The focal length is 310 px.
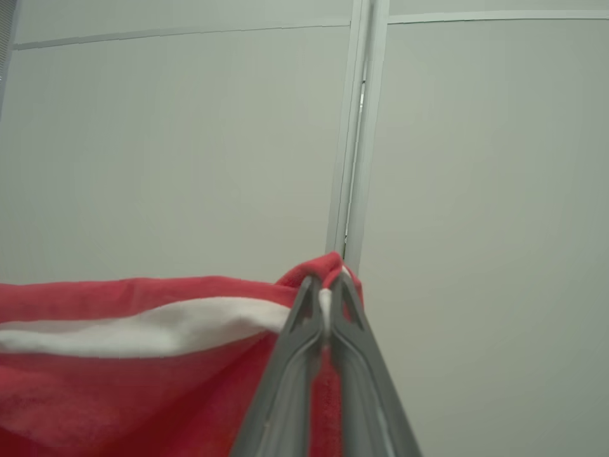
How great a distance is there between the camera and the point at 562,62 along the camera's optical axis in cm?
54.7

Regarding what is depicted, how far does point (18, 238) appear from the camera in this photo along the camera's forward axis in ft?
2.826

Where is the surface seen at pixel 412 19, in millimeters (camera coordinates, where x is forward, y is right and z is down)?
(632, 212, -412)

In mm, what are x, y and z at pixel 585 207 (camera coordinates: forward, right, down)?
(513, 490, -39)

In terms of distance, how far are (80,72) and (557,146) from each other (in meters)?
1.111

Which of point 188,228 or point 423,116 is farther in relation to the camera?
point 188,228

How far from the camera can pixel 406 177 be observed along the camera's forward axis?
0.610 metres

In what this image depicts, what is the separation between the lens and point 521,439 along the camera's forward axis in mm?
493

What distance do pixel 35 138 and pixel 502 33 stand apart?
3.722 ft

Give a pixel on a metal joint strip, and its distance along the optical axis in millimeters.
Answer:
[351,127], 651 millimeters

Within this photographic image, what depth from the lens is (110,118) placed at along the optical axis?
0.819 metres

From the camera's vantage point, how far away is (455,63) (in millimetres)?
604

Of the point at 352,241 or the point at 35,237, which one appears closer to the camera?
the point at 352,241

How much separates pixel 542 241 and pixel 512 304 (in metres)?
0.124

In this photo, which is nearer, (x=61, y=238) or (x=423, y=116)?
(x=423, y=116)

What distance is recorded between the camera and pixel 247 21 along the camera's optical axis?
2.437ft

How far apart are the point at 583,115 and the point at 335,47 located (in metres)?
0.487

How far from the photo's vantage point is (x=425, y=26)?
628 mm
